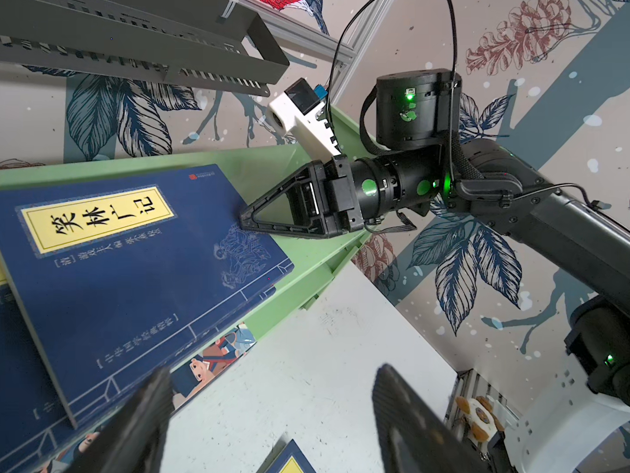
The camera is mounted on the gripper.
Q1. Would a gripper entering from the right border of the photo reach the yellow label located at column 63, row 224 sooner than one entering from the left border?
A1. no

Q2. If the gripper and the navy book located at column 136, row 268 were listed in the camera's left-to-right order, would the navy book located at column 136, row 268 come last?
A2. no

